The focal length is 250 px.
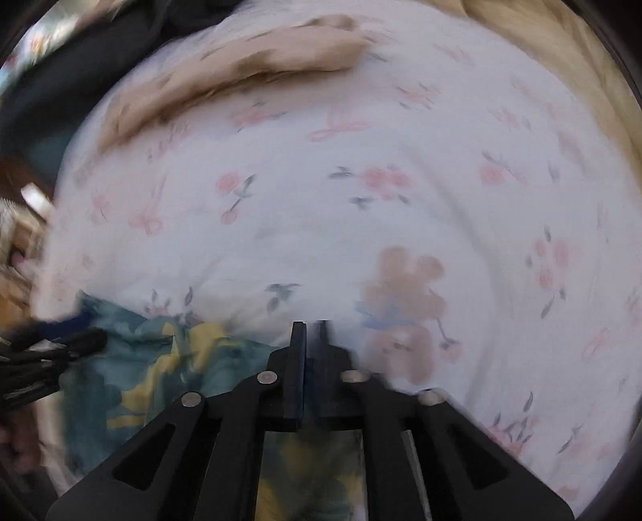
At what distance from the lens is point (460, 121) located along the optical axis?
145mm

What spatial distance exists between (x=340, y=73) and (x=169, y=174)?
0.189 meters

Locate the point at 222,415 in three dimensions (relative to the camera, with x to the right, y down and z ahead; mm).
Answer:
(-26, 45, 60)

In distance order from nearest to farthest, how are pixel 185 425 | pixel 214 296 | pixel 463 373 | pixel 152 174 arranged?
pixel 185 425
pixel 463 373
pixel 214 296
pixel 152 174

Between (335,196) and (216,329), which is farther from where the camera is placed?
(335,196)

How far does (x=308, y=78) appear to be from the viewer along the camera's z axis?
0.190 metres

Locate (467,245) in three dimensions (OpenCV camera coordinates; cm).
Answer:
(9.1, -1.1, 11.9)

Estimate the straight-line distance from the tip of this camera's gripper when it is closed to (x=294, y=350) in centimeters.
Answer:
3.8

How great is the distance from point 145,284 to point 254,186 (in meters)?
0.106

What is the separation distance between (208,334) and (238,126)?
17.0cm

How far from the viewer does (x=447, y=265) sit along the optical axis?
11.8cm

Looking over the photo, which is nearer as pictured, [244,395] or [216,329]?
[244,395]

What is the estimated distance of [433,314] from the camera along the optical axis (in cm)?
11.3

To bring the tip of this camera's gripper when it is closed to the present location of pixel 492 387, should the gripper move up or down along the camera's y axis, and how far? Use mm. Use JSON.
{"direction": "down", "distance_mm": 31}

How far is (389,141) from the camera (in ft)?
0.490

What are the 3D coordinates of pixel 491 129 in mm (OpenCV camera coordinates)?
(154, -114, 137)

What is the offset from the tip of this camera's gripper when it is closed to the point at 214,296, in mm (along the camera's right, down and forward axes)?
(-56, -18, 7)

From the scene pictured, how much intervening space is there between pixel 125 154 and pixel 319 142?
23.9 centimetres

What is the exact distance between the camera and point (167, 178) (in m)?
0.178

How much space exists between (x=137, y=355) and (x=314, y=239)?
12.9 centimetres

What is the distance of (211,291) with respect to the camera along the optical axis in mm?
137

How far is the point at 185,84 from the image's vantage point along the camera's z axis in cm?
18.0

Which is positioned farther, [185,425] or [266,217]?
[266,217]

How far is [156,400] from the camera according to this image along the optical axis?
0.090 metres

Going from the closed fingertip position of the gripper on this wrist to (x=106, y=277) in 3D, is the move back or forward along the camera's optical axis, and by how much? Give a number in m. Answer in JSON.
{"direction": "forward", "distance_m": 0.028}

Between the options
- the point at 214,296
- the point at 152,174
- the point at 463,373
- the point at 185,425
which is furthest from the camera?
the point at 152,174

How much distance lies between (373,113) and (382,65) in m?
0.095
